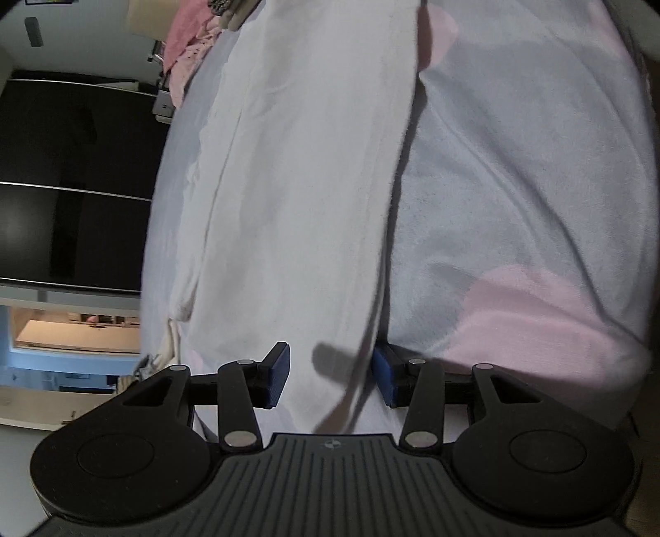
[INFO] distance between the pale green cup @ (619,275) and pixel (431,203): not in this picture
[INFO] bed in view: yes
